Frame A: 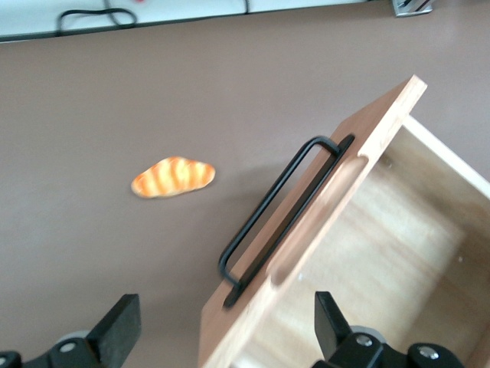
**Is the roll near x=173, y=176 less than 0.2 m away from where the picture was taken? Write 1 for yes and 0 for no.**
0

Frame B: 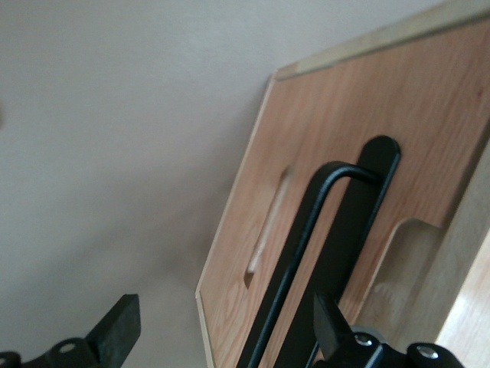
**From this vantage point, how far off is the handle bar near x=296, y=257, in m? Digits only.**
0.169

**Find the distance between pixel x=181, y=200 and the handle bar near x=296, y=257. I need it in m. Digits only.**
0.254

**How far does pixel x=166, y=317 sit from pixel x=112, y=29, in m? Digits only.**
0.379

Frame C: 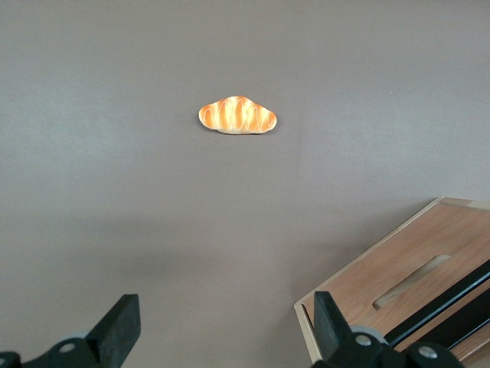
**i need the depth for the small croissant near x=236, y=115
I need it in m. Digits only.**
0.498

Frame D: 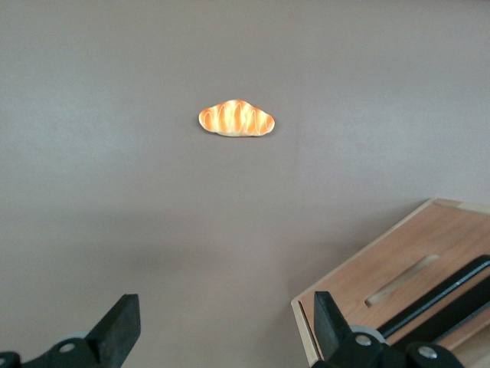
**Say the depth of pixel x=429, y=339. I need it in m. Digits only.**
0.297

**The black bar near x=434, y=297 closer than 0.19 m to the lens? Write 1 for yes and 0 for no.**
0

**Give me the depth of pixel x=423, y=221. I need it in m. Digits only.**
0.498

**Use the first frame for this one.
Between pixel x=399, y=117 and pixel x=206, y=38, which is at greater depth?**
pixel x=206, y=38

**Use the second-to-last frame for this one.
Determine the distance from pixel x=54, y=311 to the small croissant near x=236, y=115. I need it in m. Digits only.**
0.494

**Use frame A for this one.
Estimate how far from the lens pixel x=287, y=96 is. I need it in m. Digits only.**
0.555

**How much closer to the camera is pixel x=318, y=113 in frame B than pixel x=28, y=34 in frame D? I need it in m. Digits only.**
0.292

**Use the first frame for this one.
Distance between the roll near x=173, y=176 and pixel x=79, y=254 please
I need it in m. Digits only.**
0.202

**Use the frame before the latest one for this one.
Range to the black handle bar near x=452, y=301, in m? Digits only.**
0.297

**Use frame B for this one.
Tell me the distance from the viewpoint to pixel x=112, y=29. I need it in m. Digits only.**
0.328

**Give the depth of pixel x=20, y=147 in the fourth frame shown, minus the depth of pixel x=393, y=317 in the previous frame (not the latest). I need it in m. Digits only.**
0.199

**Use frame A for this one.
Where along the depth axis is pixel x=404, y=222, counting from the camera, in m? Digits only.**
0.351

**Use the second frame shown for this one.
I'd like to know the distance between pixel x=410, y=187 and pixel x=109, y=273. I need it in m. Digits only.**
0.379

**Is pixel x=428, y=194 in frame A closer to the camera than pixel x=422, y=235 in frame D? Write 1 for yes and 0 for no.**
1

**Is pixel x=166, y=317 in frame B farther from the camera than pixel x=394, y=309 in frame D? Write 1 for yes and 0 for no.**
1

